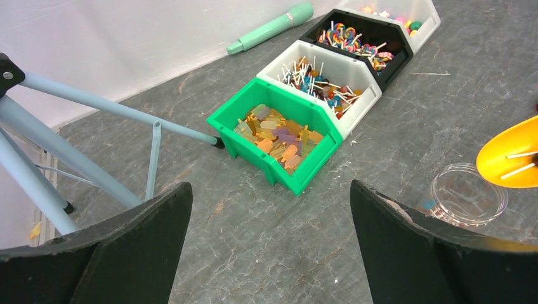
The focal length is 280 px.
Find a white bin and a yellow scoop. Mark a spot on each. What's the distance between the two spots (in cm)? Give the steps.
White bin: pixel (346, 71), depth ≈ 47.9 cm
Yellow scoop: pixel (516, 142), depth ≈ 24.9 cm
Offset across the image ≈ 16.4 cm
Depth offset = 47.9 − 24.9 = 23.0 cm
Distance = √(offset across the image² + depth offset²) = √(16.4² + 23.0²) = 28.2 cm
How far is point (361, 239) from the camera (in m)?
0.129
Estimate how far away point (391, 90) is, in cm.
51.1
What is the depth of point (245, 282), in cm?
36.2
